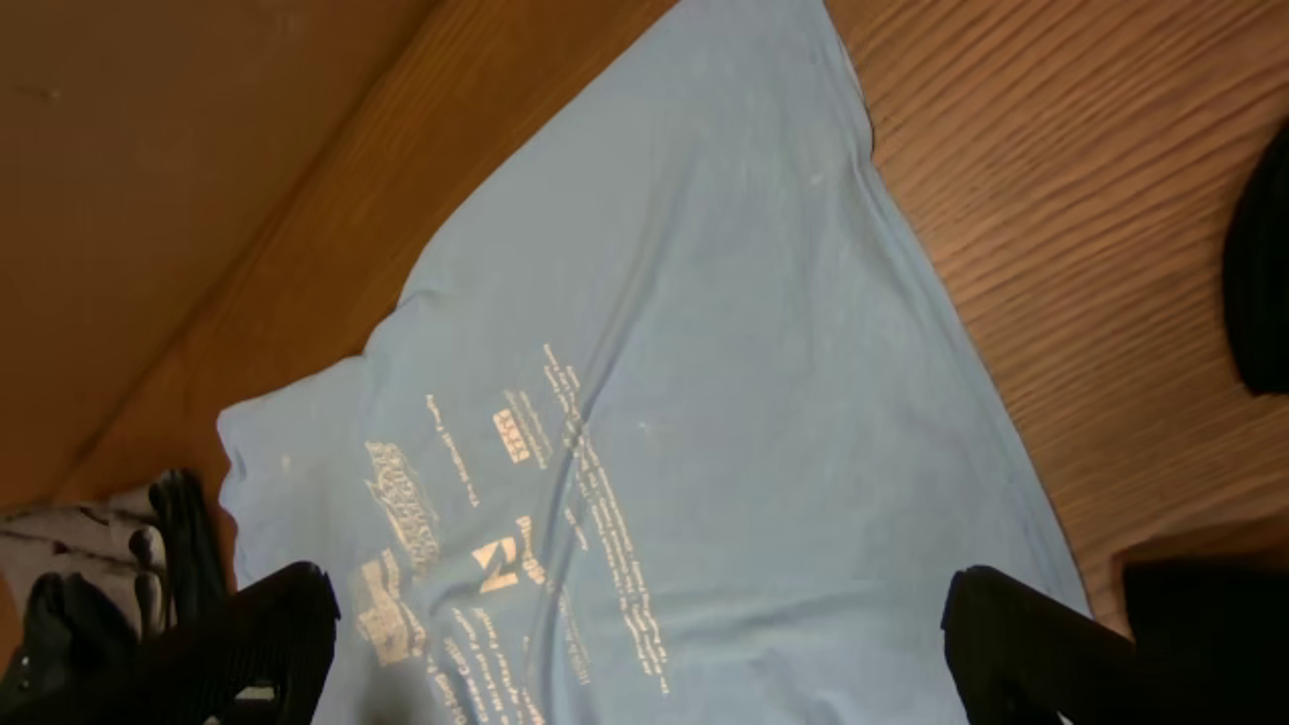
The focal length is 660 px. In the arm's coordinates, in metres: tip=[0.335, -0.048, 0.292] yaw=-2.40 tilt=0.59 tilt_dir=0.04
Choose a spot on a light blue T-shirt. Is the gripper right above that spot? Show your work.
Light blue T-shirt: pixel (651, 472)
Where the gripper would land: (888, 395)
Error right in the picture ~ -0.148 m
Error up in the picture ~ -0.061 m
Picture right, in the arm's axes = (cos(yaw), sin(yaw)) = (cos(-2.40), sin(-2.40)) = (-0.737, -0.675)
Picture up, in the arm's axes = (-sin(yaw), cos(yaw)) = (0.675, -0.737)
Move = error right * picture right + error up * picture up = -0.148 * (-0.737, -0.675) + (-0.061) * (0.675, -0.737) = (0.068, 0.145) m
Target = tip + move = (0.335, -0.048) + (0.068, 0.145) = (0.403, 0.097) m
Length of the move = sqrt(0.068**2 + 0.145**2) = 0.160 m
Lined up (within 0.02 m)? 0.160 >= 0.02, so no
